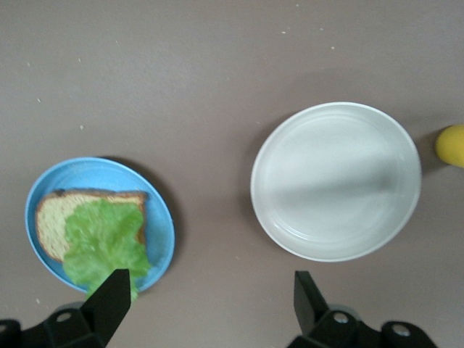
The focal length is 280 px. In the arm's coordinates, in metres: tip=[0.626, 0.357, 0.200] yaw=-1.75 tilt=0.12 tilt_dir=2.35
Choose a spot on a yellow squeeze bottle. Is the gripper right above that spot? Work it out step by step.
Yellow squeeze bottle: at (450, 141)
Spot straight below the gripper: (234, 186)
Offset right in the picture ≈ 0.243 m
Offset up in the picture ≈ 0.060 m
Picture right, in the arm's axes = (cos(yaw), sin(yaw)) = (cos(-1.75), sin(-1.75)) = (-0.178, -0.984)
Picture up, in the arm's axes = (-sin(yaw), cos(yaw)) = (0.984, -0.178)
Move = offset right * picture right + offset up * picture up = 0.243 * (-0.178, -0.984) + 0.060 * (0.984, -0.178) = (0.016, -0.250) m
New position = tip + move = (0.626, 0.357) + (0.016, -0.250) = (0.642, 0.107) m
Length of the move = sqrt(0.016^2 + (-0.250)^2) = 0.251 m
Lined up (within 0.02 m)? 0.251 >= 0.02, so no
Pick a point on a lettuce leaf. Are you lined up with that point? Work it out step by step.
Lettuce leaf: at (102, 228)
Spot straight below the gripper: (234, 186)
Offset right in the picture ≈ -0.165 m
Offset up in the picture ≈ -0.044 m
Picture right, in the arm's axes = (cos(yaw), sin(yaw)) = (cos(-1.75), sin(-1.75)) = (-0.178, -0.984)
Picture up, in the arm's axes = (-sin(yaw), cos(yaw)) = (0.984, -0.178)
Move = offset right * picture right + offset up * picture up = -0.165 * (-0.178, -0.984) + (-0.044) * (0.984, -0.178) = (-0.014, 0.170) m
New position = tip + move = (0.626, 0.357) + (-0.014, 0.170) = (0.612, 0.527) m
Length of the move = sqrt((-0.014)^2 + 0.170^2) = 0.171 m
Lined up (within 0.02 m)? 0.171 >= 0.02, so no
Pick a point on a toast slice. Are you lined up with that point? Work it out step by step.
Toast slice: at (59, 204)
Spot straight below the gripper: (234, 186)
Offset right in the picture ≈ -0.226 m
Offset up in the picture ≈ -0.019 m
Picture right, in the arm's axes = (cos(yaw), sin(yaw)) = (cos(-1.75), sin(-1.75)) = (-0.178, -0.984)
Picture up, in the arm's axes = (-sin(yaw), cos(yaw)) = (0.984, -0.178)
Move = offset right * picture right + offset up * picture up = -0.226 * (-0.178, -0.984) + (-0.019) * (0.984, -0.178) = (0.022, 0.226) m
New position = tip + move = (0.626, 0.357) + (0.022, 0.226) = (0.648, 0.583) m
Length of the move = sqrt(0.022^2 + 0.226^2) = 0.227 m
Lined up (within 0.02 m)? 0.227 >= 0.02, so no
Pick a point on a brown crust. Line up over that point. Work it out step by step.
Brown crust: at (102, 193)
Spot straight below the gripper: (234, 186)
Offset right in the picture ≈ -0.171 m
Offset up in the picture ≈ -0.006 m
Picture right, in the arm's axes = (cos(yaw), sin(yaw)) = (cos(-1.75), sin(-1.75)) = (-0.178, -0.984)
Picture up, in the arm's axes = (-sin(yaw), cos(yaw)) = (0.984, -0.178)
Move = offset right * picture right + offset up * picture up = -0.171 * (-0.178, -0.984) + (-0.006) * (0.984, -0.178) = (0.025, 0.169) m
New position = tip + move = (0.626, 0.357) + (0.025, 0.169) = (0.651, 0.526) m
Length of the move = sqrt(0.025^2 + 0.169^2) = 0.171 m
Already lined up (within 0.02 m)? 0.171 >= 0.02, so no
